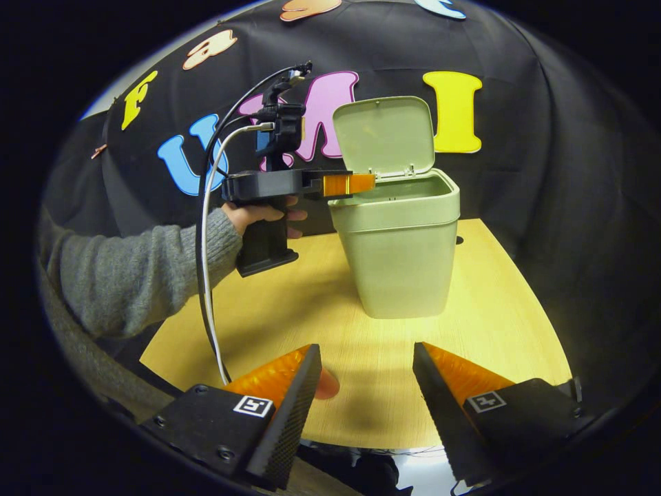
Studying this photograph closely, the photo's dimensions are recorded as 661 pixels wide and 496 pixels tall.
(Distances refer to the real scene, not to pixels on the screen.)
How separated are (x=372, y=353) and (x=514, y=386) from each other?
0.334 m

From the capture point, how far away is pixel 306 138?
54.3cm

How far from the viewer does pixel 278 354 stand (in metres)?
0.401

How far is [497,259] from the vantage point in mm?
457

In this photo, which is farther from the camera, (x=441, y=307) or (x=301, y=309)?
(x=301, y=309)

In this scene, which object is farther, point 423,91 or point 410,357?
point 423,91

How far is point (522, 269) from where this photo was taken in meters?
0.615

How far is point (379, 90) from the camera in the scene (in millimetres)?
411

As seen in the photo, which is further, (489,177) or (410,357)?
(489,177)

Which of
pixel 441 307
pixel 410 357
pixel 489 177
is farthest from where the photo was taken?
pixel 489 177

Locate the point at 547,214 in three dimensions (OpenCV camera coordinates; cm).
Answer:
(69.3, -13.6, 44.7)

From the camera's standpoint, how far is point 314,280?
0.604 m

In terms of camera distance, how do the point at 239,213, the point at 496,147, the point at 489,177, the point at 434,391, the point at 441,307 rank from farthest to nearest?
1. the point at 489,177
2. the point at 496,147
3. the point at 441,307
4. the point at 239,213
5. the point at 434,391

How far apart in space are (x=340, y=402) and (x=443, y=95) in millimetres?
780

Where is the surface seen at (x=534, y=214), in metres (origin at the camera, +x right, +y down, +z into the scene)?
(0.705, -0.145, 0.520)

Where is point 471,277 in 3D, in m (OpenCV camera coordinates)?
(0.327, 0.077, 0.435)

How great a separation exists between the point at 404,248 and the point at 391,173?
210 millimetres

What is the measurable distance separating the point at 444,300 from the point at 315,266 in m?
0.401

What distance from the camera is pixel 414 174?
1.337ft

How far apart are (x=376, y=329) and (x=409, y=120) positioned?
465mm

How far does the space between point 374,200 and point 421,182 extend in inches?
4.59

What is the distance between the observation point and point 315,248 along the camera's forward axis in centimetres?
76.9

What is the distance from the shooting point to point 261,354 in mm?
410
